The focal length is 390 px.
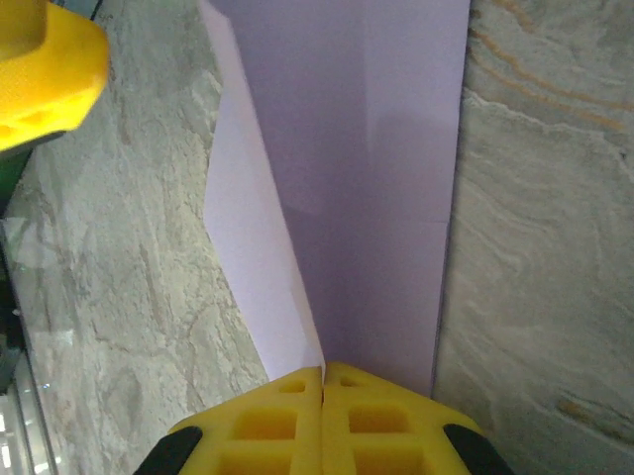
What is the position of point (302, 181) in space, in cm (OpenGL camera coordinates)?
(-0.5, 1.7, -11.9)

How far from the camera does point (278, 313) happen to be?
0.380 feet

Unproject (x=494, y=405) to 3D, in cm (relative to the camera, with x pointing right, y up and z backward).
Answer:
(3.5, -3.3, -7.6)

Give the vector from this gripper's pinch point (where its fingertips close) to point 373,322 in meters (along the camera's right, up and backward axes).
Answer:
(0.013, 0.015, -0.002)

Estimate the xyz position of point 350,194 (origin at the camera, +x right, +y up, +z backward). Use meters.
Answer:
(0.009, 0.012, -0.106)

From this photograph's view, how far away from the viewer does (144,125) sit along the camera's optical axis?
0.193 meters

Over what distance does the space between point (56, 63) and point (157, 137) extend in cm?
9.2

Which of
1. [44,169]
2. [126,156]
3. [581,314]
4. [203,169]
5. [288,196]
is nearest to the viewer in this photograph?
[581,314]

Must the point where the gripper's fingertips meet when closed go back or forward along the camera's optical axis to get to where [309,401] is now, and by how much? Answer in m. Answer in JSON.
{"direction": "back", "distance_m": 0.021}

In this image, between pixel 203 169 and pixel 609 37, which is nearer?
pixel 609 37

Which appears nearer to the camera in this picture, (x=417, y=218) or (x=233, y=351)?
(x=417, y=218)

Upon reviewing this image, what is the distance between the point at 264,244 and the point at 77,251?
167 millimetres

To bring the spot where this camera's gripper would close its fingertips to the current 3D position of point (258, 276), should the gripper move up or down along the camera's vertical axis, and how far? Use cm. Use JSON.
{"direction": "up", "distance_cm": 2.3}

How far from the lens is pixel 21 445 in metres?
0.254

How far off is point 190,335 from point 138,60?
0.510 feet

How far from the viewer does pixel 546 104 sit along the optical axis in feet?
0.251

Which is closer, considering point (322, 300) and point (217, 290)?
point (322, 300)

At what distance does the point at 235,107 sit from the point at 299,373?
10.1 centimetres

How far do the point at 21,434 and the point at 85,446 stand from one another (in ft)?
0.357

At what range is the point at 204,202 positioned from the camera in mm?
150

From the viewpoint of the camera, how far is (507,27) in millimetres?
83

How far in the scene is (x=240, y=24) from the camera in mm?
148

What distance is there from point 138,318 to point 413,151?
0.143 m

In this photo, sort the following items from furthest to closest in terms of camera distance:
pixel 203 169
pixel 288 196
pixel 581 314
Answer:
pixel 203 169 > pixel 288 196 > pixel 581 314

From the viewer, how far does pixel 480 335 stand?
0.260 ft

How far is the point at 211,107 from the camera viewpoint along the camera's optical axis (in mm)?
155

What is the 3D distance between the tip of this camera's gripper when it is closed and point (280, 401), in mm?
23
